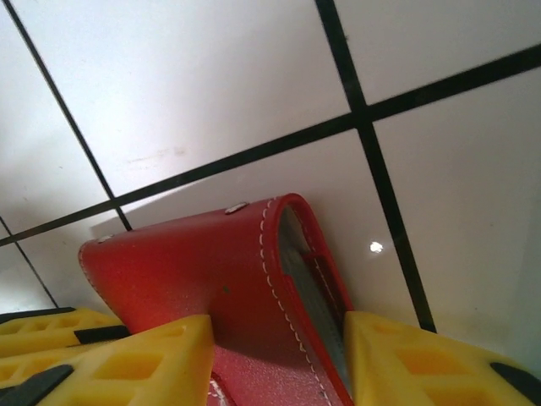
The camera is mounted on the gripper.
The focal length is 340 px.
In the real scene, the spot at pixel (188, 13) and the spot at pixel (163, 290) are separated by 8 cm, point to point.
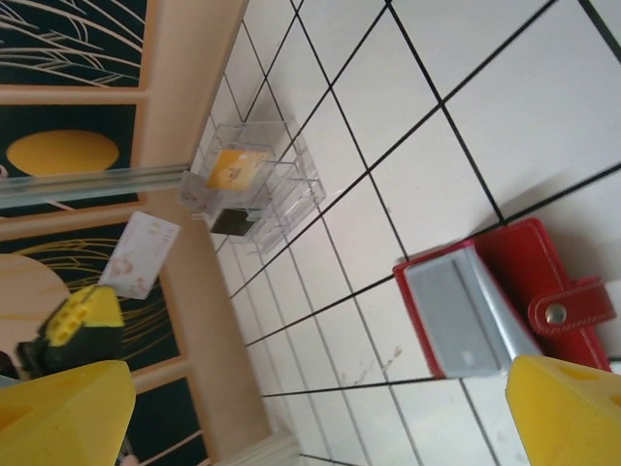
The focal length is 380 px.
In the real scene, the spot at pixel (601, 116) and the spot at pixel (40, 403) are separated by 27 cm, point to point.
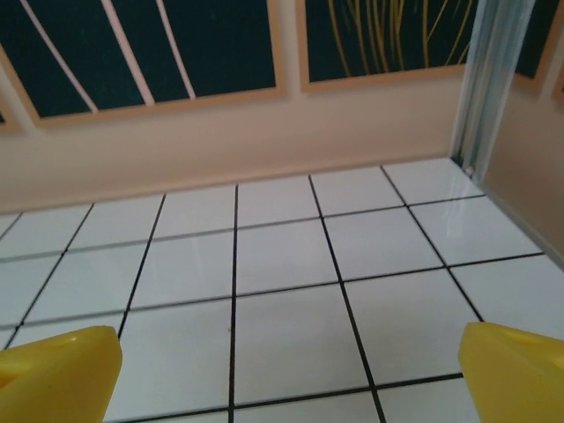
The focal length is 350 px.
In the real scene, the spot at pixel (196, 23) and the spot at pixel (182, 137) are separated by 14 cm, point to point.
